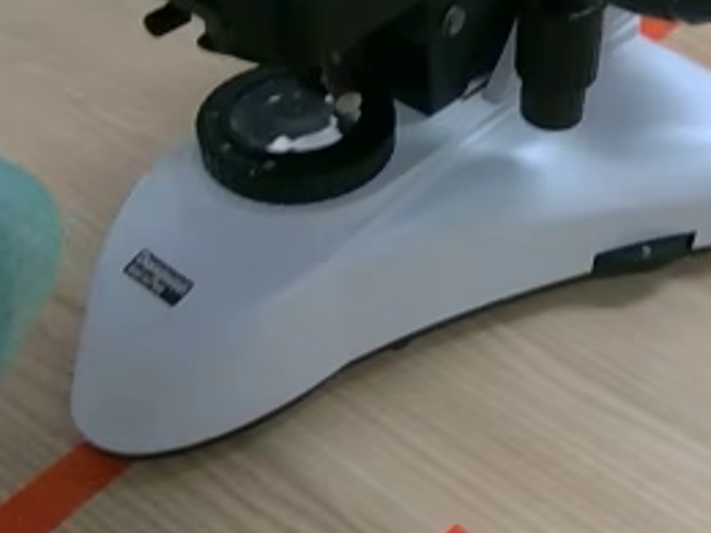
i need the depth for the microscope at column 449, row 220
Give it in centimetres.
36 centimeters
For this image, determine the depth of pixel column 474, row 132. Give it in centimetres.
37 centimeters
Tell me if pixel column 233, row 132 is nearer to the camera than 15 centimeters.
Nope
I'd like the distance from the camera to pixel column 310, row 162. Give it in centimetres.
34 centimeters
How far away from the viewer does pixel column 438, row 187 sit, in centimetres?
36 centimeters
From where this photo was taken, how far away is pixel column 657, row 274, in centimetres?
42 centimeters
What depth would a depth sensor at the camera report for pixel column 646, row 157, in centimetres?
39 centimeters
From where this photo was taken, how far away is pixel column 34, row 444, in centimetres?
38 centimeters
